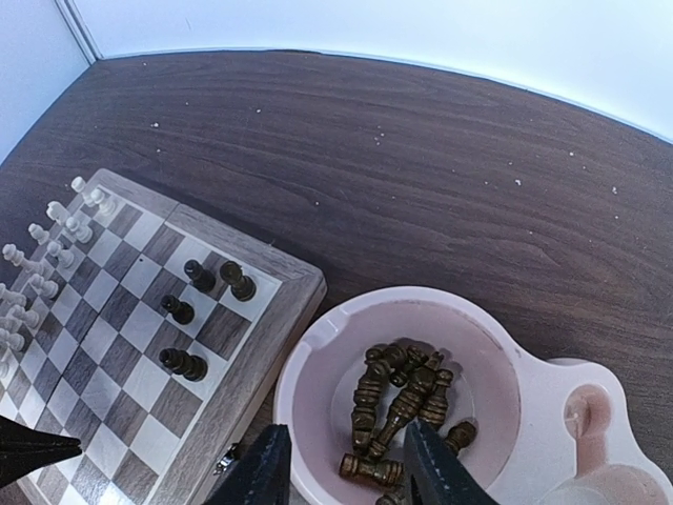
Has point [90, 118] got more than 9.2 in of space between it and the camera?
Yep.
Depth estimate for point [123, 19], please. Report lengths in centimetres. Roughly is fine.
About 48 cm from the camera.
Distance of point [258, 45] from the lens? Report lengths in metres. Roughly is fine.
I'd say 0.47 m.
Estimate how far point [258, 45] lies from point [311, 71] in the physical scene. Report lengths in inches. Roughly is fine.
That's roughly 5 in.
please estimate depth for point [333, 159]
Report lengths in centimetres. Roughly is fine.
Its depth is about 32 cm.
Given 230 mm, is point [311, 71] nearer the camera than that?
Nope.
